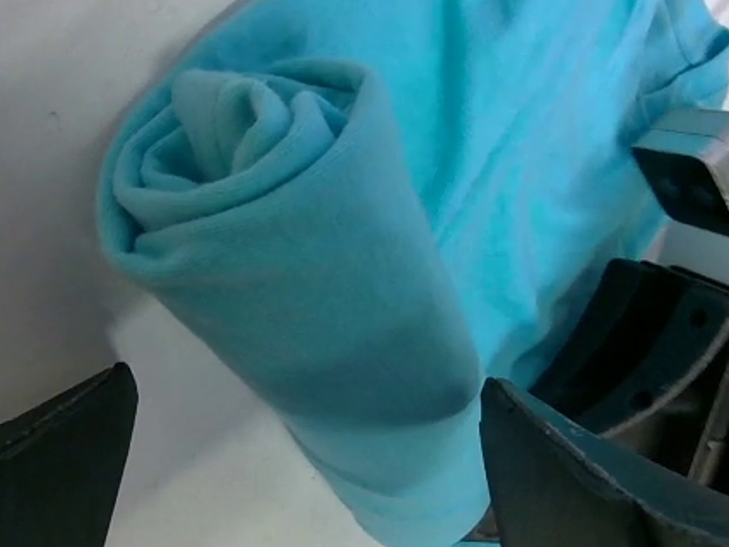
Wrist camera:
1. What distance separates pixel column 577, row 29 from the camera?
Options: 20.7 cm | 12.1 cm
20.7 cm
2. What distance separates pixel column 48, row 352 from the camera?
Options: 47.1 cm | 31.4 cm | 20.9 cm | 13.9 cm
13.9 cm
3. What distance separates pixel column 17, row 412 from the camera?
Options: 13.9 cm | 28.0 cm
13.9 cm
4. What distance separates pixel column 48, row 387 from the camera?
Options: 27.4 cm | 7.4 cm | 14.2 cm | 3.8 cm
14.2 cm
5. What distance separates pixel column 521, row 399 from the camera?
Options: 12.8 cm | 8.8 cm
12.8 cm
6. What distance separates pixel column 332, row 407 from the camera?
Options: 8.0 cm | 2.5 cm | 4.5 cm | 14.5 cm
14.5 cm
